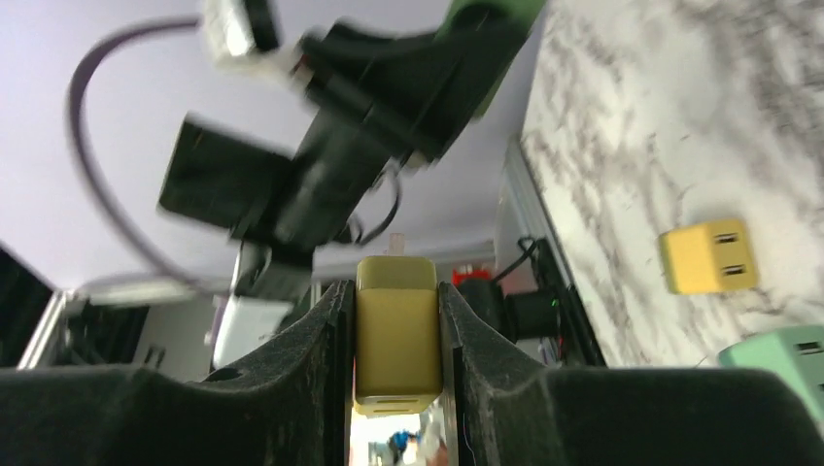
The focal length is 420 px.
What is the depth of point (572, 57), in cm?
42.8
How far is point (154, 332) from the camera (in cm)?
254.3
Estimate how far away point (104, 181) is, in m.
0.659
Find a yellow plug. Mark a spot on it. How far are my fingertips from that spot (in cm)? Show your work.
Where the fingertips would meet: at (399, 289), depth: about 14.9 cm
Yellow plug: at (707, 259), depth: about 23.4 cm
Ahead = object depth - fingertip depth = 23.4 - 14.9 = 8.5 cm
Right of the fingertips: about 17.0 cm
Down from the fingertips: about -0.5 cm
Straight-line distance = sqrt(ahead^2 + right^2 + down^2) = sqrt(8.5^2 + 17.0^2 + (-0.5)^2) = 19.0 cm
